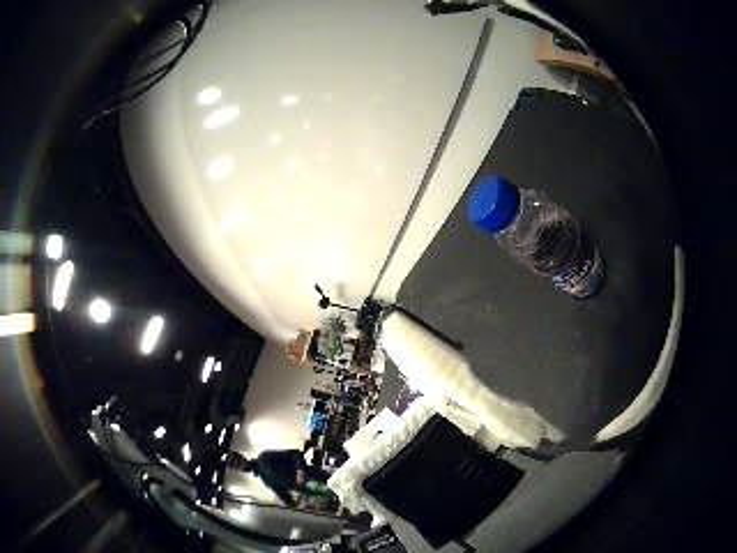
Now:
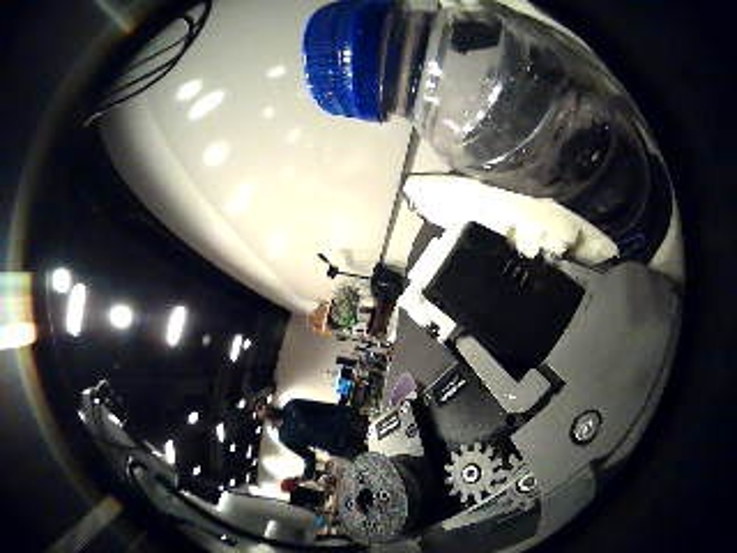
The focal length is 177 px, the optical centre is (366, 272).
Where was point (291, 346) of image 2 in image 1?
[262, 376]
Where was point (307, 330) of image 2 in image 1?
[282, 360]
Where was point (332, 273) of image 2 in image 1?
[325, 303]
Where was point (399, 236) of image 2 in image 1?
[392, 275]
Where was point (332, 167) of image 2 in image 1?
[344, 212]
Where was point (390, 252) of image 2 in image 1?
[380, 289]
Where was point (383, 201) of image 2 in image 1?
[382, 245]
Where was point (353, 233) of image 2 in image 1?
[349, 269]
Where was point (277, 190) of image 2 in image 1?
[287, 221]
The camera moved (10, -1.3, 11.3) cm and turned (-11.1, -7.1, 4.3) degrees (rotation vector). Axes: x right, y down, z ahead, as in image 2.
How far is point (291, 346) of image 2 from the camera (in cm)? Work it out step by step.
Match in image 1: (262, 376)
Lens distortion: too large to triangulate
Estimated depth ≈ 611.1 cm
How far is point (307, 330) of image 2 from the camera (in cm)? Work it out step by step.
Match in image 1: (282, 360)
Lens distortion: too large to triangulate
Estimated depth ≈ 638.8 cm
